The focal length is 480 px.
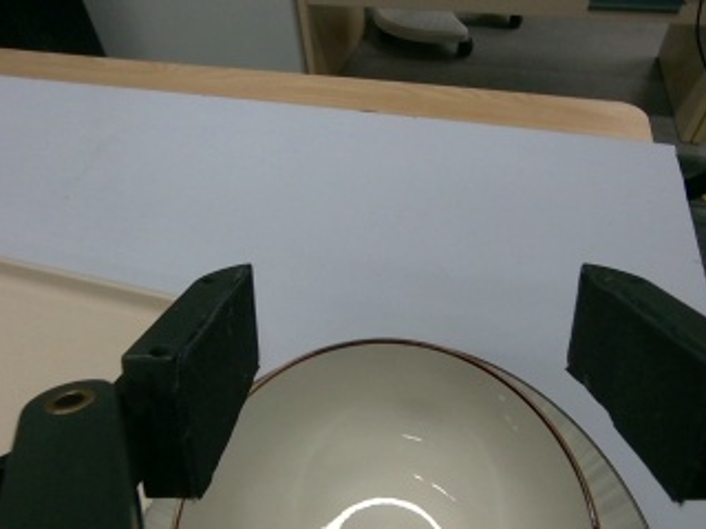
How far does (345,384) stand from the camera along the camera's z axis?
17.6 cm

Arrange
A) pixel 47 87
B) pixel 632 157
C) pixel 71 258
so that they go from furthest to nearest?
pixel 47 87 > pixel 632 157 > pixel 71 258

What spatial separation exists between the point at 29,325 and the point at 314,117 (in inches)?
10.12

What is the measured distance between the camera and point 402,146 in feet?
1.22

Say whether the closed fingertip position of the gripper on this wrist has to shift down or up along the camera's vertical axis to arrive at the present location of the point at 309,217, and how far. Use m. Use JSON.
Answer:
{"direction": "up", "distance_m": 0.038}

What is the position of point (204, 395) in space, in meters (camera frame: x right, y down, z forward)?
(-0.022, 0.020, 0.073)

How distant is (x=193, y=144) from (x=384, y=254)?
0.669ft

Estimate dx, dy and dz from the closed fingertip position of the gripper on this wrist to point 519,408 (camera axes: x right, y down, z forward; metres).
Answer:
(0.041, 0.041, 0.043)

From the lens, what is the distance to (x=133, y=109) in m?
0.45

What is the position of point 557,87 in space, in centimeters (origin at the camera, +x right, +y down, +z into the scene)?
(64.8, -56.3, 148.8)

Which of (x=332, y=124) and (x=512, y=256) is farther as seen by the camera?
(x=332, y=124)

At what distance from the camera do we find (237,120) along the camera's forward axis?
417 millimetres

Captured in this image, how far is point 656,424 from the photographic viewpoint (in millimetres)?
73

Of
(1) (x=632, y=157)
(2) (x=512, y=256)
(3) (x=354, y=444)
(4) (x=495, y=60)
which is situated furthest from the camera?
(4) (x=495, y=60)

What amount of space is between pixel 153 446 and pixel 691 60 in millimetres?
1649

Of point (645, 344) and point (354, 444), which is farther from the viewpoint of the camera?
point (354, 444)

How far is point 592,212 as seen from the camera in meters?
0.30

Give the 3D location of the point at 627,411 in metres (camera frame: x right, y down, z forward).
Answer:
(0.047, 0.025, 0.080)

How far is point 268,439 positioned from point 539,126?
13.86 inches

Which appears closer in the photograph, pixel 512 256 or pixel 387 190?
pixel 512 256

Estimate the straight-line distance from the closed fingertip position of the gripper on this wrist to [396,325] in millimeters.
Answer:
147

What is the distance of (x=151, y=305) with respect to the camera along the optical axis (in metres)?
0.27

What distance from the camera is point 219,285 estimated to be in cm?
8.7

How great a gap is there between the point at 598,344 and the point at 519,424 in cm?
8.1

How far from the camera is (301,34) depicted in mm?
1396

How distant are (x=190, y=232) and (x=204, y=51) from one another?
1338 mm

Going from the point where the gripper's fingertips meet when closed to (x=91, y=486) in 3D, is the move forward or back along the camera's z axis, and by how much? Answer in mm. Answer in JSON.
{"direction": "back", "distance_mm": 61}
